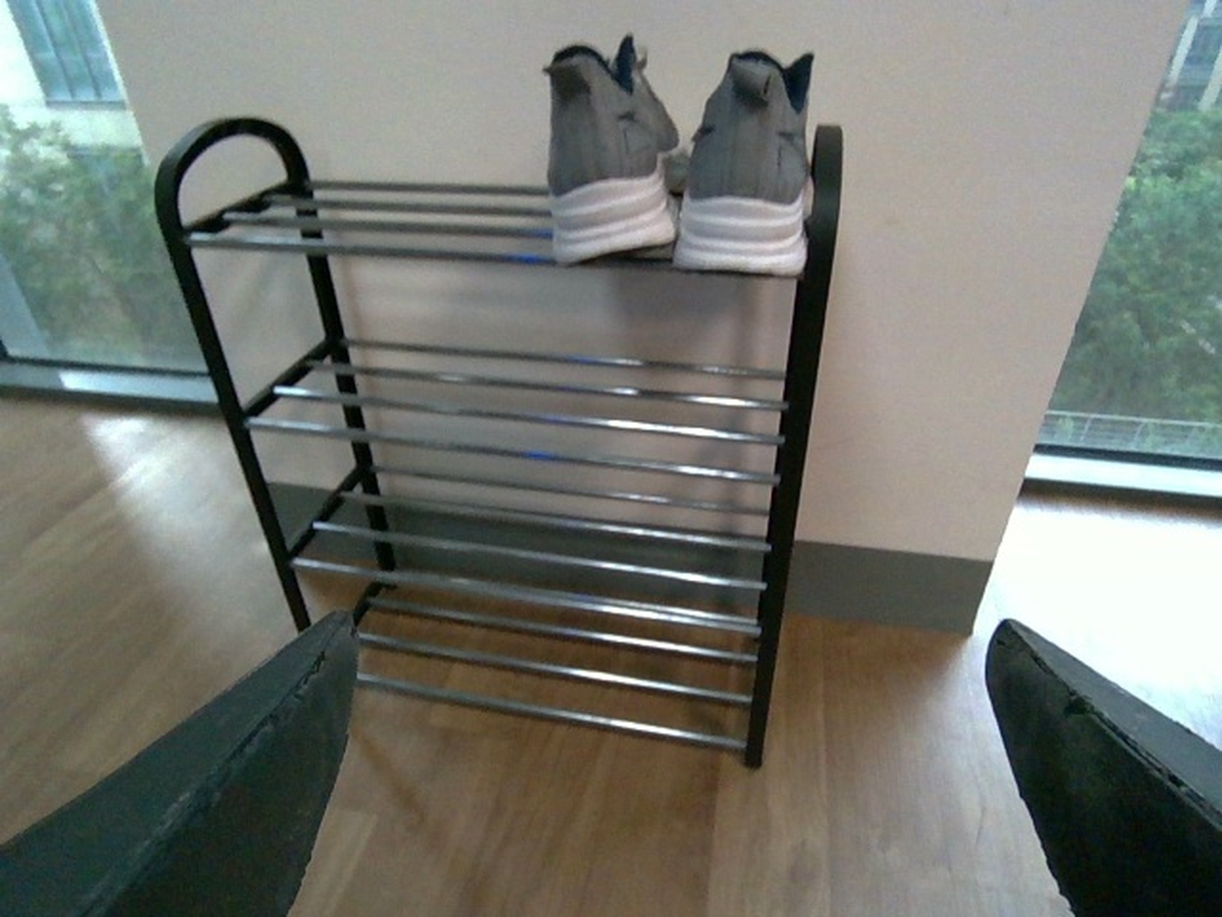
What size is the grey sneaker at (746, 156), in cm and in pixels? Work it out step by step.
True size ≈ 11.8 cm
Endpoints: (739, 269), (753, 52)
Apparent size = √((753 - 739)² + (269 - 52)²) = 217 px
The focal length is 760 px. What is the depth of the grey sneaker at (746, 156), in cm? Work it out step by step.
Depth = focal length · true size / apparent size = 760 · 11.8 / 217 = 41.3 cm
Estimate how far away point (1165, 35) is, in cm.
52.0
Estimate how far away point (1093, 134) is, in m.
0.559
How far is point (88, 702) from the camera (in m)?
0.784
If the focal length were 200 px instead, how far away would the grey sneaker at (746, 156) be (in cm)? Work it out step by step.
Depth = focal length · true size / apparent size = 200 · 11.8 / 217 = 10.9 cm
